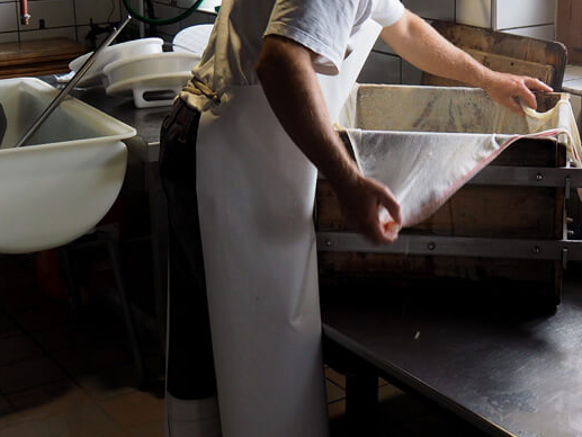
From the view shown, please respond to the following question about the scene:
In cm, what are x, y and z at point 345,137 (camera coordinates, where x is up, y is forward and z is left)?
(16, 213, -10)

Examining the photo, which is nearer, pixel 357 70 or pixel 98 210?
pixel 357 70

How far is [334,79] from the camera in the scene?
7.29 feet

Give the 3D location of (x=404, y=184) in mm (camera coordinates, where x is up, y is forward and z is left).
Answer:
(64, 2072, -213)

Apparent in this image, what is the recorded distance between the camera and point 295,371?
2235mm

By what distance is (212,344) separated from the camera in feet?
7.75

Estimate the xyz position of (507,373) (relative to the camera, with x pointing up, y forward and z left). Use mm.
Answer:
(-283, 2020, -395)

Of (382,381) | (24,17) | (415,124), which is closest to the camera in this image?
(415,124)

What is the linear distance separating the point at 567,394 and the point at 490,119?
2.68 feet

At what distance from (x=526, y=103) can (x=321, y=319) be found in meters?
0.64

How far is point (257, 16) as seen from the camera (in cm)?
208

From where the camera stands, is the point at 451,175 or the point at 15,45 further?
the point at 15,45

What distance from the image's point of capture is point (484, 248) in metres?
2.18

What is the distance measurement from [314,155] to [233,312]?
47cm

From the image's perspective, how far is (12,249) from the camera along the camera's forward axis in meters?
2.90

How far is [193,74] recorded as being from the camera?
7.69ft

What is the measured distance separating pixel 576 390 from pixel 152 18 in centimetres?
293

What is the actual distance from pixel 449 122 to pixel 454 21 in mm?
505

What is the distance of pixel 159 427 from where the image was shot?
303 cm

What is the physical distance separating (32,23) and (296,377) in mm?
2958

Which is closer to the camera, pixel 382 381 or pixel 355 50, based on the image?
pixel 355 50

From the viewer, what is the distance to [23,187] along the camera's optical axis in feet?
9.26

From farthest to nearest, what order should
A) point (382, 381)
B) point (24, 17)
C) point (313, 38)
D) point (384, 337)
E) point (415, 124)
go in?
1. point (24, 17)
2. point (382, 381)
3. point (415, 124)
4. point (384, 337)
5. point (313, 38)
